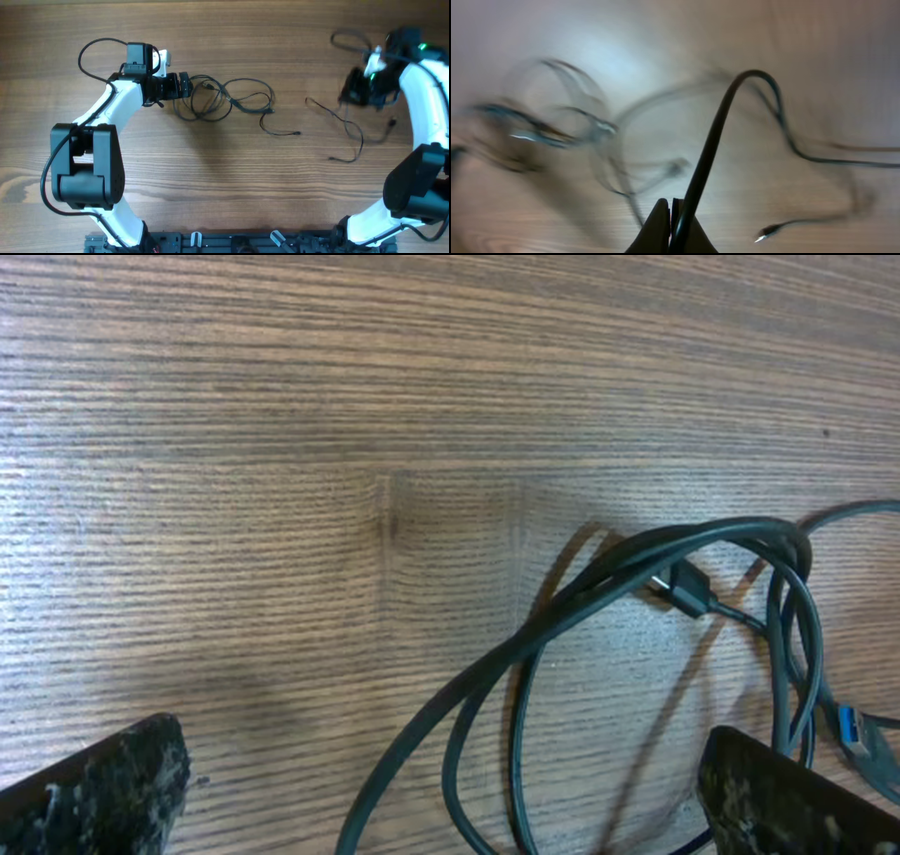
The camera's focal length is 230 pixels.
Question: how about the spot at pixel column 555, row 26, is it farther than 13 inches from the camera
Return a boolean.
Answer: false

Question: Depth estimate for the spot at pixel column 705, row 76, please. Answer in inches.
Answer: around 8.5 inches

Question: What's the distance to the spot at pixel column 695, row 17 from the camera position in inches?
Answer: around 7.8 inches

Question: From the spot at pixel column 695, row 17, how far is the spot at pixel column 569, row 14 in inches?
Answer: around 5.8 inches

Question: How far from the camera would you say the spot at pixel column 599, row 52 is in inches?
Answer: around 10.0 inches

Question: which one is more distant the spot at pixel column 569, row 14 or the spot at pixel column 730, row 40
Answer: the spot at pixel column 569, row 14

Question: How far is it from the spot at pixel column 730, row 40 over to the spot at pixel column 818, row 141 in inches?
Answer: around 4.6 inches

